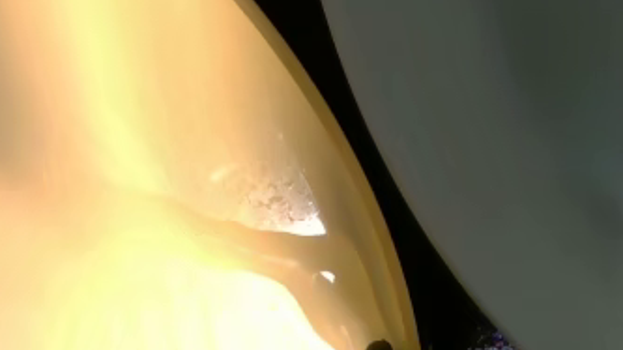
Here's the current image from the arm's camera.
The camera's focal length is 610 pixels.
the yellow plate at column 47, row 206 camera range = 4 in
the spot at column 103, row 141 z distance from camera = 4 in
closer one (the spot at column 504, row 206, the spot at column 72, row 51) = The spot at column 504, row 206
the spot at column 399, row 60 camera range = 3 in
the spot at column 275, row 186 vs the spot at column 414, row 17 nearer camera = The spot at column 414, row 17
